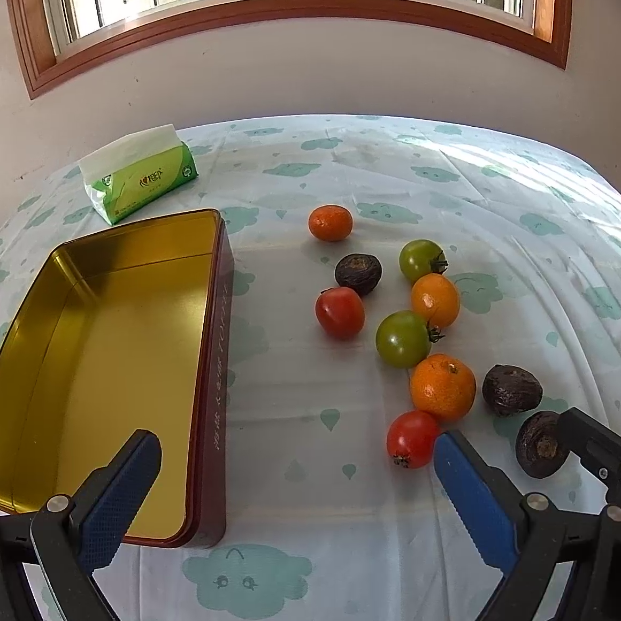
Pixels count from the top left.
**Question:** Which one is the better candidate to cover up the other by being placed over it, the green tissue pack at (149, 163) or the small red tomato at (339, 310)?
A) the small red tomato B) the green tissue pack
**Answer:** B) the green tissue pack

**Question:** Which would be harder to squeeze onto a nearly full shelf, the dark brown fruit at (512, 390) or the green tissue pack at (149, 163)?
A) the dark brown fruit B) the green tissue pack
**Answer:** B) the green tissue pack

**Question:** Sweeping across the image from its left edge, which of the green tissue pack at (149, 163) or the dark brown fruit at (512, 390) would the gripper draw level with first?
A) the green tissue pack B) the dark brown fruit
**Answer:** A) the green tissue pack

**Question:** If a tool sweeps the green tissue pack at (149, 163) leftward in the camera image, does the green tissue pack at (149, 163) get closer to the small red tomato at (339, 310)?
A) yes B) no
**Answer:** B) no

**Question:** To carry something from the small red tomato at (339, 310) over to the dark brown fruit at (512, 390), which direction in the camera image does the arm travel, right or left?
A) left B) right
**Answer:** B) right

